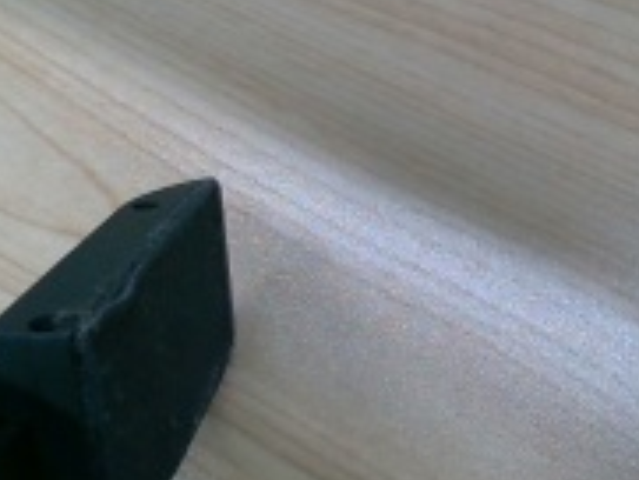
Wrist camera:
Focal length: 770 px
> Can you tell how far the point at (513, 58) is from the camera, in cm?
around 12.1 cm
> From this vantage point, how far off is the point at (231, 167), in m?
around 0.119 m
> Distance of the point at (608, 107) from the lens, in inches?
around 4.5 in
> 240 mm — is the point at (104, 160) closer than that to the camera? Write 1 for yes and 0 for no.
1
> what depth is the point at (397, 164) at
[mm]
around 115 mm
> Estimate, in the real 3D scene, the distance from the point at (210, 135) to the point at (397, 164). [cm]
around 2.9 cm
